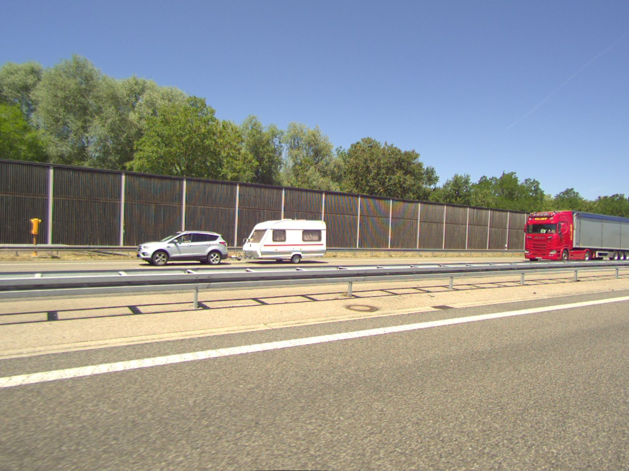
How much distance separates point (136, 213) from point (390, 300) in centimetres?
2134

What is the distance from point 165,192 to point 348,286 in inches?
770

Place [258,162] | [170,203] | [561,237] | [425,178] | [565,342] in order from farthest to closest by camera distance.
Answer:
[425,178] > [258,162] > [561,237] > [170,203] > [565,342]

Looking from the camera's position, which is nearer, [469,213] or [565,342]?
[565,342]

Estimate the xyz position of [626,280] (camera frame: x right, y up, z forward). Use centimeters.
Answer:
(1180, -166, 1536)

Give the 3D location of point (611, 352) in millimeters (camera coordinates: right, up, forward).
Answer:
(3992, -1517, 5442)

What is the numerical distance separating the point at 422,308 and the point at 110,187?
74.1 feet

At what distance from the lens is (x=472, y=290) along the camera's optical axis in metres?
11.1

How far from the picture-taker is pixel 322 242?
76.3 feet

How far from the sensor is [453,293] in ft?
34.1

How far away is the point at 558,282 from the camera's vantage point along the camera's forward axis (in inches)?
566

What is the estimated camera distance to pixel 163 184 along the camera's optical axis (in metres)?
26.1

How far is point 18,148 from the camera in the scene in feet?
77.0

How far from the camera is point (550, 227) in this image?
32.5 meters

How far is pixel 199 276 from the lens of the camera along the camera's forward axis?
24.3 feet

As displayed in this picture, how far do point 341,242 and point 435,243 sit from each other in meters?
21.3

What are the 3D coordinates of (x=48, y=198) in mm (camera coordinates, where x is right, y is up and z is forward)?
(-15934, 2130, 22363)

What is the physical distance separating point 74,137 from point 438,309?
37.6 m

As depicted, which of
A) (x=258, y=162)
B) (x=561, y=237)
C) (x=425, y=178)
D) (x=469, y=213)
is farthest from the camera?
(x=425, y=178)

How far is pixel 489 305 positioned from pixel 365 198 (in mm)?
28007

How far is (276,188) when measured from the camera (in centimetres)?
3108

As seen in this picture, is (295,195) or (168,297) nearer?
(168,297)

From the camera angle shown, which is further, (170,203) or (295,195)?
(295,195)
